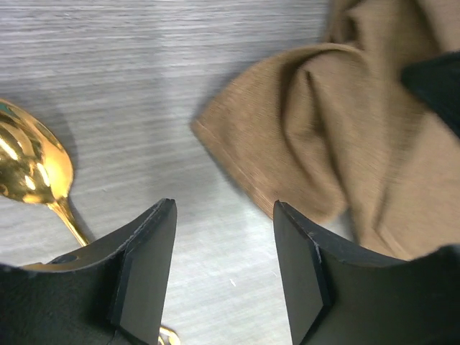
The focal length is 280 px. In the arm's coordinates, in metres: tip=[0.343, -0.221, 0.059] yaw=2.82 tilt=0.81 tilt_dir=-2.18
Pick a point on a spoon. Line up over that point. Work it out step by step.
Spoon: at (29, 162)
Where the gripper would land: (205, 193)
Gap right in the image ≈ -0.095 m
Gap up in the image ≈ 0.024 m
Image right, in the arm's axes = (cos(yaw), sin(yaw)) = (cos(2.82), sin(2.82)) = (-0.949, 0.316)
Image up, in the arm's axes = (-sin(yaw), cos(yaw)) = (-0.316, -0.949)
Move = gap right × image right + gap up × image up = -0.095 × (-0.949, 0.316) + 0.024 × (-0.316, -0.949) = (0.083, -0.053) m
New position = tip + move = (0.343, -0.221) + (0.083, -0.053) = (0.426, -0.274) m
Distance to move = √(0.083² + (-0.053)²) = 0.098 m
Lined up before moving (within 0.02 m)? 0.098 ≥ 0.02, so no
